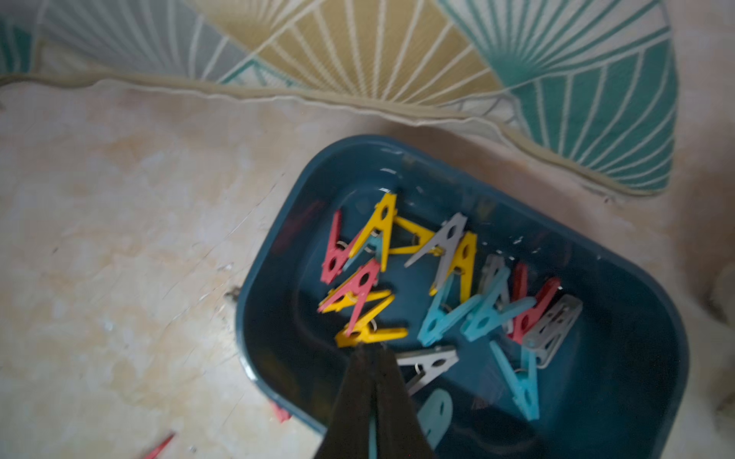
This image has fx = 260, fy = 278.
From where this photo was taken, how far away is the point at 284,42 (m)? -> 0.125 m.
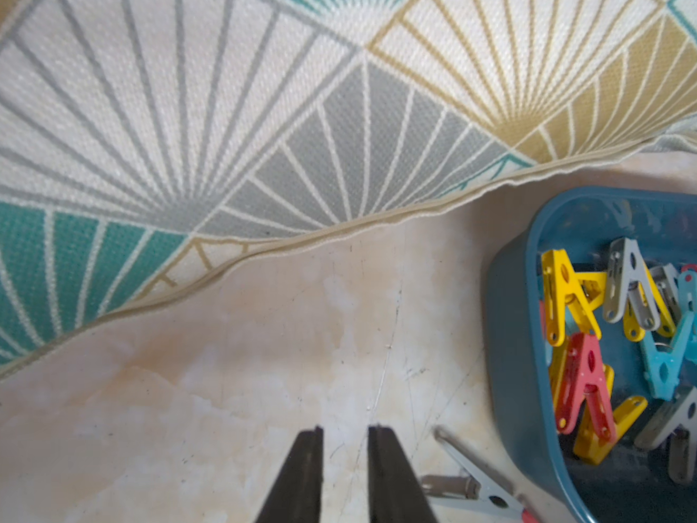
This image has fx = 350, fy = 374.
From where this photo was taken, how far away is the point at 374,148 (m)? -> 0.121 m.
